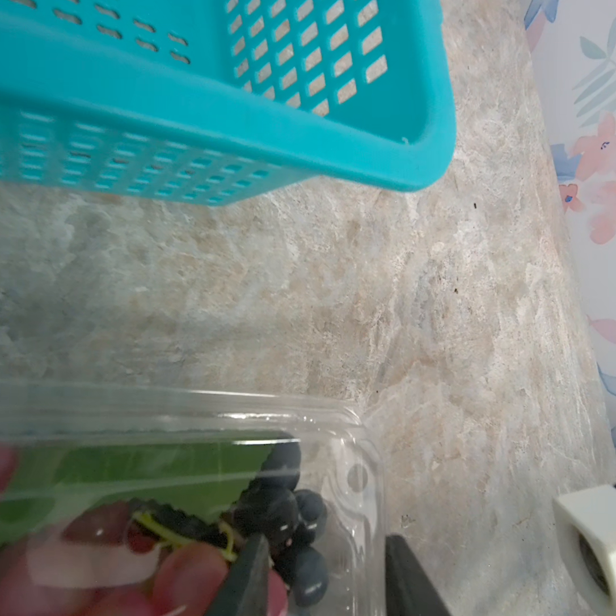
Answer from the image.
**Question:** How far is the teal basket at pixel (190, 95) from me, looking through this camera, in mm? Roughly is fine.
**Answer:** 72mm

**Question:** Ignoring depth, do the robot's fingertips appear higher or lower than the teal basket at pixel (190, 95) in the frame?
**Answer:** lower

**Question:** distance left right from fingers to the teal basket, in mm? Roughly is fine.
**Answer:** left by 26mm

